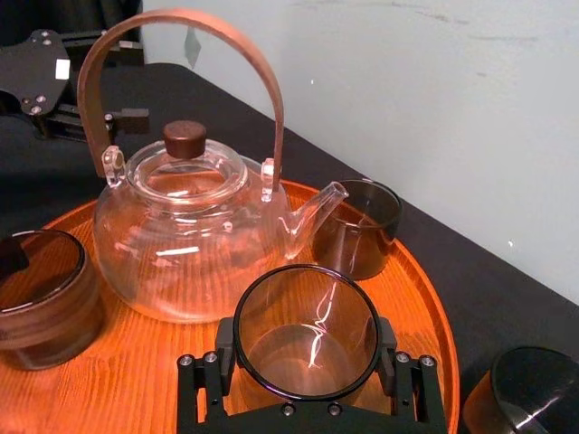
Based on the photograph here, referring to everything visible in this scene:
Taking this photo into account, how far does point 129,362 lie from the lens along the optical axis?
0.227m

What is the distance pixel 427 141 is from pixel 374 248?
6.19 inches

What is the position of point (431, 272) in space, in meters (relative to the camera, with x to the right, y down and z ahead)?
(0.126, 0.045, 0.319)

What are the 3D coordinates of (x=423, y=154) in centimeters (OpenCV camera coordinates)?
(14.1, -7.3, 37.8)

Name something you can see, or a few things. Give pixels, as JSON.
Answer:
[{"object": "glass", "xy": [305, 362]}]

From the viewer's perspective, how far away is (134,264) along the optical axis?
223 mm

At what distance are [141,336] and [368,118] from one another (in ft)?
1.082

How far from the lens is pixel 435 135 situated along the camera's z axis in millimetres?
358

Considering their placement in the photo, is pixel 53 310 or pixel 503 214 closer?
pixel 53 310

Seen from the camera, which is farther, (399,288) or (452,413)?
(399,288)

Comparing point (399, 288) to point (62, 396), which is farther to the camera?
point (399, 288)

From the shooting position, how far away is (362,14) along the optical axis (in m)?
0.376

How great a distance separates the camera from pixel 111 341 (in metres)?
0.237

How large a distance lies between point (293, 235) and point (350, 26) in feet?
0.882

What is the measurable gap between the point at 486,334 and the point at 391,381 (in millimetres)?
159

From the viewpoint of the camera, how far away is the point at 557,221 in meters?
0.298

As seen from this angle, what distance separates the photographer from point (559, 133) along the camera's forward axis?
0.904 ft

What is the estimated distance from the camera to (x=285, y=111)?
0.540 meters
